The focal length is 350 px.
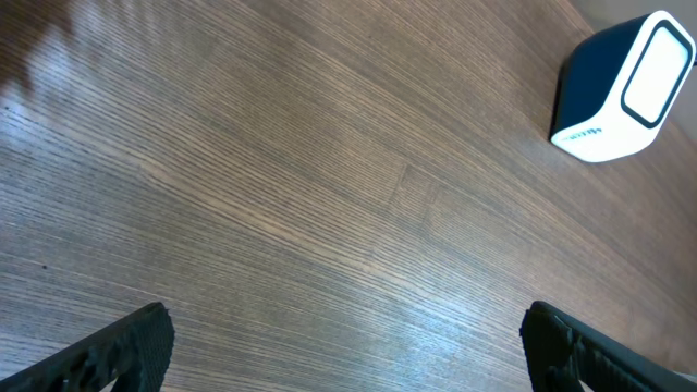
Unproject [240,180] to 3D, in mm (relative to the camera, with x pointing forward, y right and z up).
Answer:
(227, -70, 11)

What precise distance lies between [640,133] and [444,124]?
202 millimetres

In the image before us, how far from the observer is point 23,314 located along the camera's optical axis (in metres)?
0.176

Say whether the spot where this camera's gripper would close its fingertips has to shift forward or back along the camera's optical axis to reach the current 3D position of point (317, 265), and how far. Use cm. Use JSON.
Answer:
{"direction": "forward", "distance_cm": 15.3}

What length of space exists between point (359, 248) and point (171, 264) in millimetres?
126

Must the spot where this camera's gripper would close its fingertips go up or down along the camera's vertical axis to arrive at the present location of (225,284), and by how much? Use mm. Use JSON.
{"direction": "down", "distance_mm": 21}

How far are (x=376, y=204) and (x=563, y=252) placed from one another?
0.240 metres

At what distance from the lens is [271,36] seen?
242 millimetres

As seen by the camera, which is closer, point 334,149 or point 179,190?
point 179,190

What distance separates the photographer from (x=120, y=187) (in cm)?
19.7

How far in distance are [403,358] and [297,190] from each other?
0.157 meters

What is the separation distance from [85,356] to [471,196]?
0.984ft

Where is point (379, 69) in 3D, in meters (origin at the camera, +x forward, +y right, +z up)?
(0.280, 0.024, 0.102)

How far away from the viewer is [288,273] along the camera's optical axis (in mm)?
238

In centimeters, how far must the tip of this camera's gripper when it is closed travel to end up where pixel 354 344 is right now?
17.9

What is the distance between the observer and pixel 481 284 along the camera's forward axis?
319 mm

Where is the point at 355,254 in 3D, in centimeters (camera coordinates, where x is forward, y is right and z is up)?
(26.2, 0.5, -4.2)

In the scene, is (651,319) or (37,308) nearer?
(37,308)

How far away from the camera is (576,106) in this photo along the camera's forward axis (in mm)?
345

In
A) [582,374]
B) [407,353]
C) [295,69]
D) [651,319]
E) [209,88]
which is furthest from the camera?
[651,319]

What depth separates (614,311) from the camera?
16.32 inches

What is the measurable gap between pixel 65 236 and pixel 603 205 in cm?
50.8

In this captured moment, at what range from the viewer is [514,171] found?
34.7 cm

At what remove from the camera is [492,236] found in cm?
32.8

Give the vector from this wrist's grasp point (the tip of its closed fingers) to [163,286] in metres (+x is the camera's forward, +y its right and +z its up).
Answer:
(0.109, -0.107, -0.019)

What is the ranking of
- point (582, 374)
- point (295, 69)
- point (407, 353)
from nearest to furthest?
point (582, 374) < point (295, 69) < point (407, 353)

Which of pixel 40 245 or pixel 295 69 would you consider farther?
pixel 295 69
